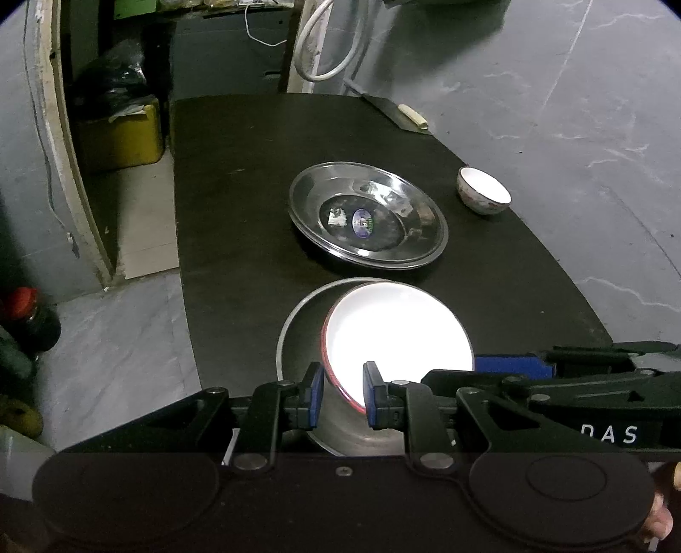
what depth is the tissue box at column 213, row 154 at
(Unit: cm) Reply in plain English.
I can't answer that: there isn't a tissue box in the photo.
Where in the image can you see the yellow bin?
column 119, row 132
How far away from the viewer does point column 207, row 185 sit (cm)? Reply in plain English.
From the viewpoint of this photo, point column 207, row 185 is 32.2 cm away.
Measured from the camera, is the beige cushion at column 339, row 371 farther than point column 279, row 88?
I can't spot any beige cushion.
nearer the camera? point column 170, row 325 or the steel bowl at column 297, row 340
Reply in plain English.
Of point column 170, row 325 and the steel bowl at column 297, row 340, the lower depth value goes to the steel bowl at column 297, row 340.
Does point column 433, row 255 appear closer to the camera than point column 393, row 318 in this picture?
No
